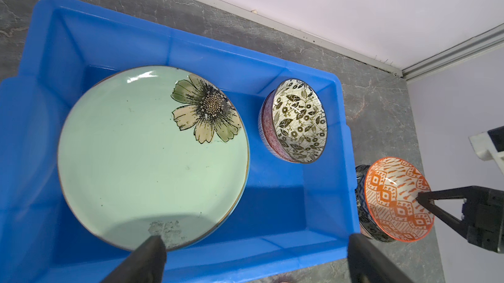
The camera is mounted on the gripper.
Query: Getting the blue plastic bin at column 48, row 44 to the leaf-patterned bowl at column 299, row 121 means moving it which way on screen, right or left?
Result: right
Query: If the robot picked up the blue plastic bin at column 48, row 44, which horizontal direction would it need to carry it to reach the pale green flower plate at column 150, row 156?
Result: right
Query: Would getting the leaf-patterned bowl at column 299, row 121 to the blue plastic bin at column 48, row 44 involve moving it closer to the camera or farther from the camera?
Result: closer
Query: In the picture, does the path from the leaf-patterned bowl at column 299, row 121 to the blue plastic bin at column 48, row 44 go down or up?
Result: up
Query: Relative to where the leaf-patterned bowl at column 299, row 121 is, is the pale green flower plate at column 150, row 156 closer to the lens or farther from it?
Result: closer
Query: Assuming the pale green flower plate at column 150, row 156 stays put, should the blue plastic bin at column 48, row 44 be carried down or up in the picture to reach it?
Result: down
